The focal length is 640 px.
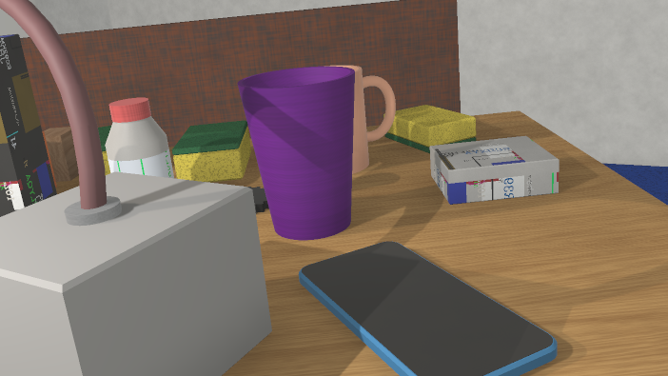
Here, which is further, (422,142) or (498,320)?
(422,142)

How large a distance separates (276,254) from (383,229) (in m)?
0.082

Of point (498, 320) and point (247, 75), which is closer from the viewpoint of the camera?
point (498, 320)

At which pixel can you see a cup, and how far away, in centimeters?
[304,147], 43.7 centimeters

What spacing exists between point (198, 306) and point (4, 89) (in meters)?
0.317

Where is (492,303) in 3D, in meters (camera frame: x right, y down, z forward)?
(0.085, 0.062, 0.346)

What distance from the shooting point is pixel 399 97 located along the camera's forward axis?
1.123 m

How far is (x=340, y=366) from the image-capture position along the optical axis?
318 mm

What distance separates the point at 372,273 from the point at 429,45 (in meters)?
0.779

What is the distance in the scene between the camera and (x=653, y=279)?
370mm

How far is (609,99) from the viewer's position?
2.635 metres

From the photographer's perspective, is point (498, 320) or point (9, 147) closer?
point (498, 320)

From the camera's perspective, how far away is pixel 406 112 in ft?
2.297

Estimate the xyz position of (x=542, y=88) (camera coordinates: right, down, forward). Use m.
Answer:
(0.897, -0.429, 2.745)

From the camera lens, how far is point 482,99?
2.886m

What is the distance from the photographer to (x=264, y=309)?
0.343 m

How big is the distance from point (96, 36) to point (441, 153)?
74.8 centimetres

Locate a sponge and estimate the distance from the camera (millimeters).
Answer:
(431,128), 634 millimeters

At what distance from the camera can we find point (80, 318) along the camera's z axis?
0.242 m
